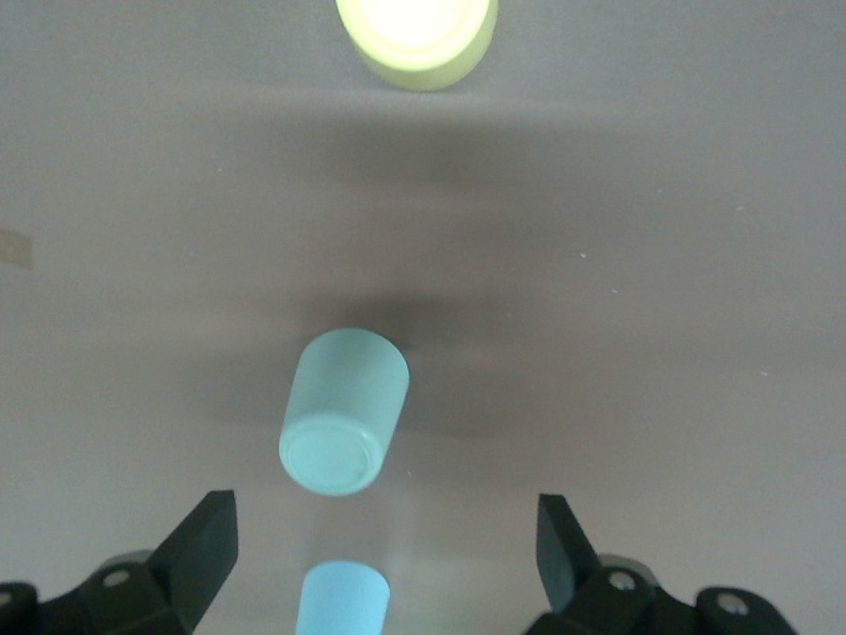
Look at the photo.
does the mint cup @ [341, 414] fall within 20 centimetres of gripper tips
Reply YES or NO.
YES
